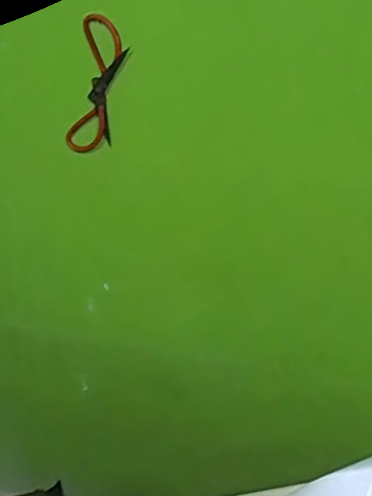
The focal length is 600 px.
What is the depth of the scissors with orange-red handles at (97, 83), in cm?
95.6
